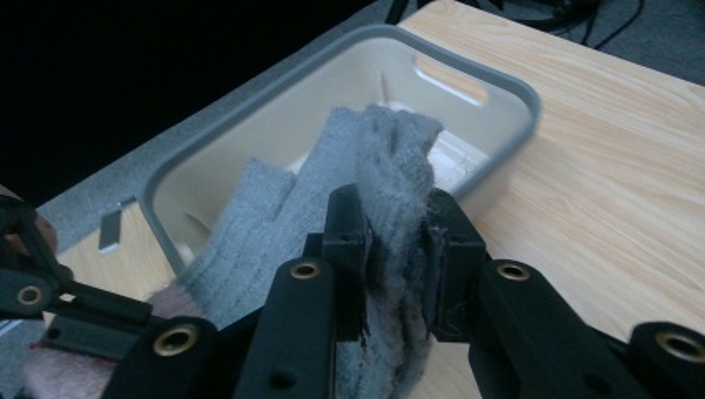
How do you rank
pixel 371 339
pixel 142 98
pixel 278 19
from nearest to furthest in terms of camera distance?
pixel 371 339, pixel 142 98, pixel 278 19

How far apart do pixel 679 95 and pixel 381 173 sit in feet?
1.255

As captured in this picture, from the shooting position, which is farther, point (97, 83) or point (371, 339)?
point (97, 83)

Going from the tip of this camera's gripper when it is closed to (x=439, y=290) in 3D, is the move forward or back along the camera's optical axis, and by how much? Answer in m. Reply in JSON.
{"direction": "back", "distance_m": 0.034}

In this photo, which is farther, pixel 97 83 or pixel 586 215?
pixel 97 83

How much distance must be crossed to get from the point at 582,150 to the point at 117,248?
452 mm

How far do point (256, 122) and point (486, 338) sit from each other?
28.8cm

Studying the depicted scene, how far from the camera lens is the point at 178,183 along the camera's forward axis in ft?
0.985

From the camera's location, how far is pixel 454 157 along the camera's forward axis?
1.104 ft

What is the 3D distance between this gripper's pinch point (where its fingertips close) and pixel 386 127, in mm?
33

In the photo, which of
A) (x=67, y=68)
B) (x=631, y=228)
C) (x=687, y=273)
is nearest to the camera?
(x=687, y=273)

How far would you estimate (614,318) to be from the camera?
0.791ft

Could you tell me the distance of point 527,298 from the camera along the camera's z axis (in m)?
0.064

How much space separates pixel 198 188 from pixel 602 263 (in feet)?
1.072

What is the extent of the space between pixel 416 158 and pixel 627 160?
296 mm

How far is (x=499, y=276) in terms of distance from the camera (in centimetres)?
7.0

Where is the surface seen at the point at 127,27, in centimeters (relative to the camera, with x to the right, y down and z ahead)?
(-51.5, -39.8, 82.4)

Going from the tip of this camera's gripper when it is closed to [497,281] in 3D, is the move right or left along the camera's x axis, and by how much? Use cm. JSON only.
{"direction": "right", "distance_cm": 1.9}

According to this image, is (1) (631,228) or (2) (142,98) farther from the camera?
(2) (142,98)

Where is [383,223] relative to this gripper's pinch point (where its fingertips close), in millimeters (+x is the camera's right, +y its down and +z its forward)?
(-1, -2, -21)

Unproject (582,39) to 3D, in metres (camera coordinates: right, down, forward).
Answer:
(0.836, -0.582, 1.291)

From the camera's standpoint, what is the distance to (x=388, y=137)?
0.114 metres

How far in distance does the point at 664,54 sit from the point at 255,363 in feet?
5.299

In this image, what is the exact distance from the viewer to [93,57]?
81.0 cm

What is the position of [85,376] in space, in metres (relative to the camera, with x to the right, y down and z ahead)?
(-0.076, 0.051, 0.103)

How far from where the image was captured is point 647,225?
27.1 centimetres

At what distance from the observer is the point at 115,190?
1.246 metres
